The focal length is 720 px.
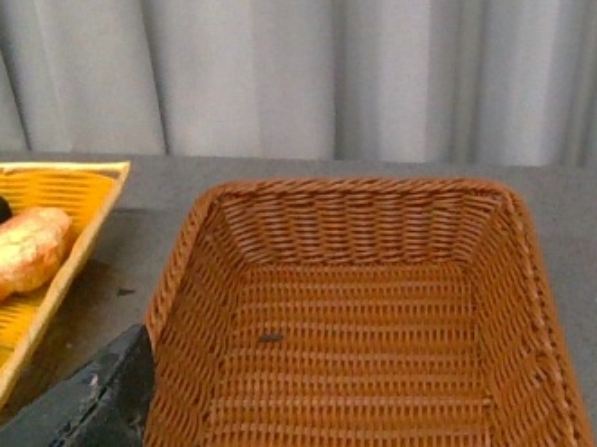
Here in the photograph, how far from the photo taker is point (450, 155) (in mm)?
726

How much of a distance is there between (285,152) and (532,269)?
0.339 meters

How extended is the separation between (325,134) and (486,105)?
0.163m

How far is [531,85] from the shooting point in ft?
2.161

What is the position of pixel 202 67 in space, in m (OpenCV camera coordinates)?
(-0.090, -0.149, 0.691)

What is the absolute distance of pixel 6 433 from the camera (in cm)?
8.1

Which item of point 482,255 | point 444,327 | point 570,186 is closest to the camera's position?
point 444,327

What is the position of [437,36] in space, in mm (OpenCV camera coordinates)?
(127, -171, 641)

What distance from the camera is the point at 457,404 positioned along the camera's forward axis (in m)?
0.425

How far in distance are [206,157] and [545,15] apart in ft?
1.163

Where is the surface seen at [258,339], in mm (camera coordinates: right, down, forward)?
(-25, 76, 486)

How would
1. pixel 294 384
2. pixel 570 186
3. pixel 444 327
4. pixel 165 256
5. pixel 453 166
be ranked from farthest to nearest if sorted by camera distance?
pixel 453 166, pixel 570 186, pixel 165 256, pixel 444 327, pixel 294 384

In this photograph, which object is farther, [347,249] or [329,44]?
[329,44]

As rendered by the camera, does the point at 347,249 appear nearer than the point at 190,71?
Yes

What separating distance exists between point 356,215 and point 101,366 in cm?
46.1

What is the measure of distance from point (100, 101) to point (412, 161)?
31.0 centimetres

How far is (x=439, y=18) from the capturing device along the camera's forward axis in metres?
0.632

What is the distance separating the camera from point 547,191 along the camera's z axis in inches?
25.84

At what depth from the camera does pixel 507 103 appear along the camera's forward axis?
0.683 m

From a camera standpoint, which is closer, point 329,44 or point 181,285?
point 181,285

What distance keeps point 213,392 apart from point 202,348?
0.028 m

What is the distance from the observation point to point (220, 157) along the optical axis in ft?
2.404

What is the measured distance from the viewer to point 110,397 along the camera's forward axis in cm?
8.8
